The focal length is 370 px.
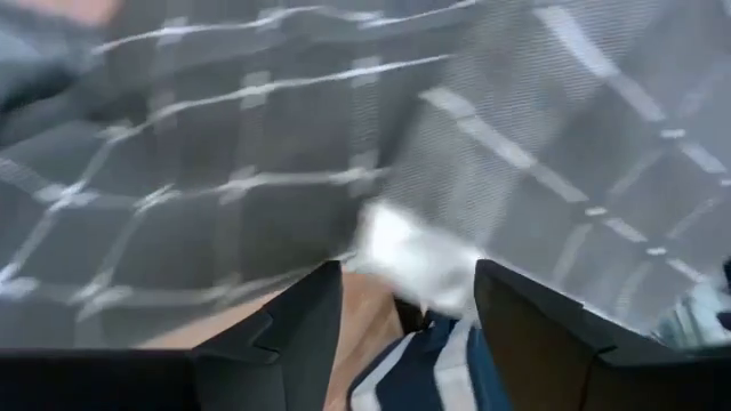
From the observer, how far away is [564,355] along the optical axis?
0.061 metres

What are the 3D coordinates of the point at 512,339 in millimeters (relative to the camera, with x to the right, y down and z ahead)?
(31, 28, 80)

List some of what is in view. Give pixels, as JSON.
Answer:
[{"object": "white label", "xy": [417, 262]}]

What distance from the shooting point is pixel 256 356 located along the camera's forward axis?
0.052m

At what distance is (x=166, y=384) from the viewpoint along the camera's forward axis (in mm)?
36

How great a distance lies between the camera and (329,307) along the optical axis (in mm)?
78

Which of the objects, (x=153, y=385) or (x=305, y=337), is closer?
(x=153, y=385)

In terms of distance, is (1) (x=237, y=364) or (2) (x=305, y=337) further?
(2) (x=305, y=337)

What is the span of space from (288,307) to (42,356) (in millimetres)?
40

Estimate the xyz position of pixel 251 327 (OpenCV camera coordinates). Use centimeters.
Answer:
(-2.1, 2.1, 6.5)

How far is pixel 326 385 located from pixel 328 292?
20 millimetres

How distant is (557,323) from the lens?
0.064 metres

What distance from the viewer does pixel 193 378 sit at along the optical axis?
0.035 metres

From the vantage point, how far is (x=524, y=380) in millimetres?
75

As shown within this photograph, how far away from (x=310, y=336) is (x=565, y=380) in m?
0.044

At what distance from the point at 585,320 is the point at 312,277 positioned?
56 millimetres

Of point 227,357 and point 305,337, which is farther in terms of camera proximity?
point 305,337

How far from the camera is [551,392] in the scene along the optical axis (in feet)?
0.216
